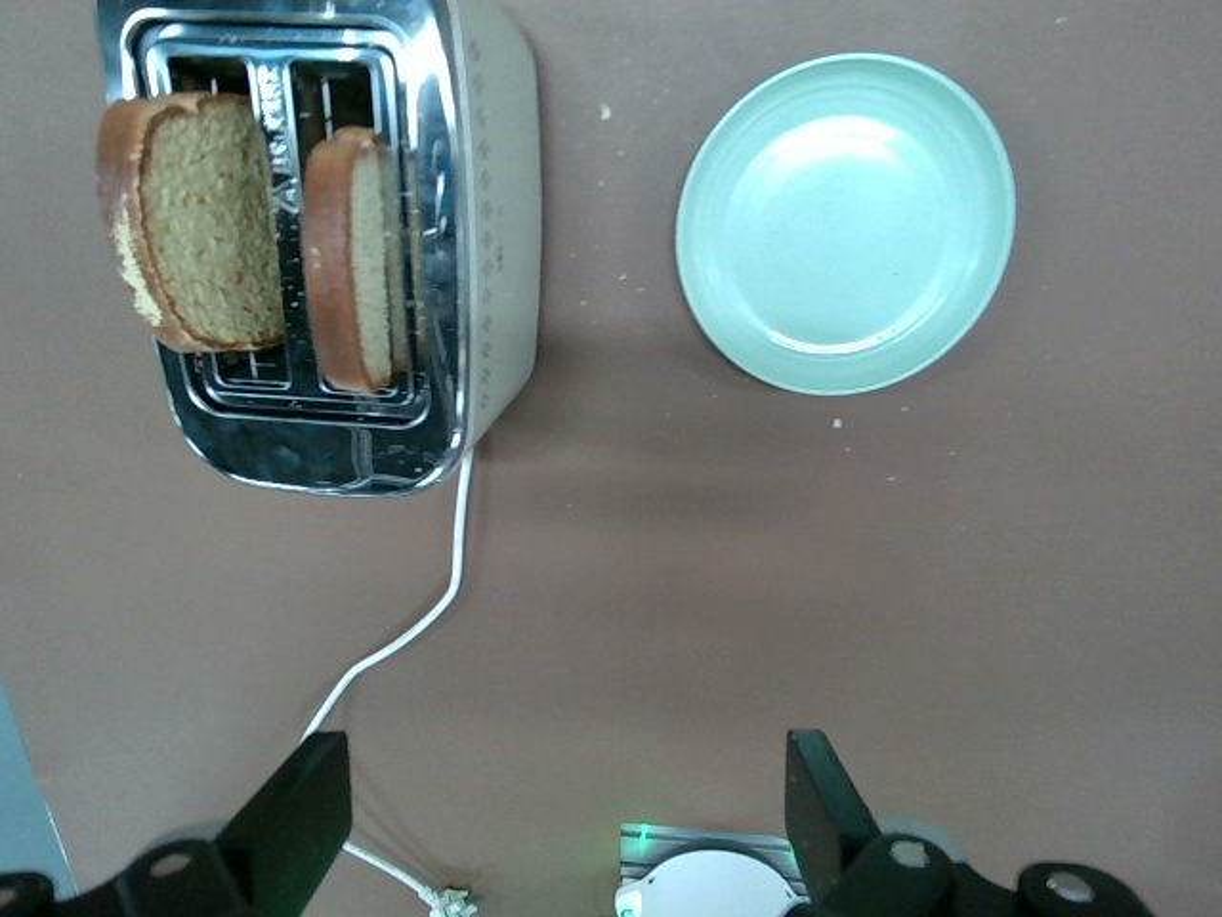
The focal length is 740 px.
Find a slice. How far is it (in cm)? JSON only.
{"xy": [184, 176], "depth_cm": 29.1}
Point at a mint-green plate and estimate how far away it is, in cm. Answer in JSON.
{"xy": [846, 228], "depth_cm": 46.1}
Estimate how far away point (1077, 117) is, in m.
0.433
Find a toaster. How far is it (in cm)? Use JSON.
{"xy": [434, 75], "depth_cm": 29.5}
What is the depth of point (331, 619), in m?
0.616
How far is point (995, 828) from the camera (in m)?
0.627
